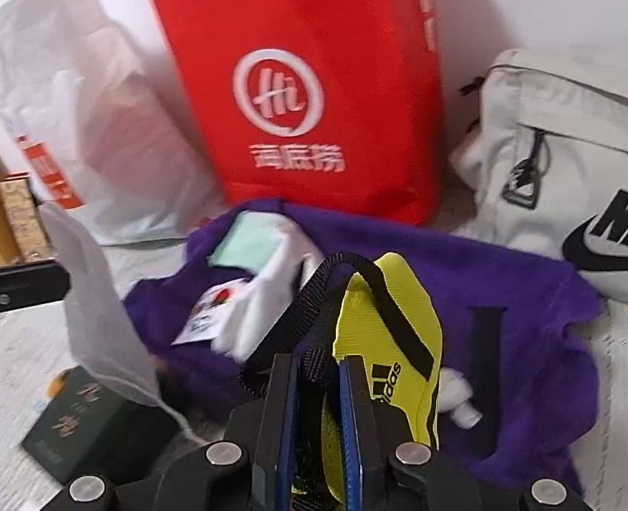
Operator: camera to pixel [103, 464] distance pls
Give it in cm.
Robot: 24.6
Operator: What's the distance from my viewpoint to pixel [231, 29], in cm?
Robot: 33.6
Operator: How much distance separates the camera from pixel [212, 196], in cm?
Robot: 50.9
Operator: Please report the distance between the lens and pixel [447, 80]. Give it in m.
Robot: 0.421
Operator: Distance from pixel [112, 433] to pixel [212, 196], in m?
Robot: 0.315
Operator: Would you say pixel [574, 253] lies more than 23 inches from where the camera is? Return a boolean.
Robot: False
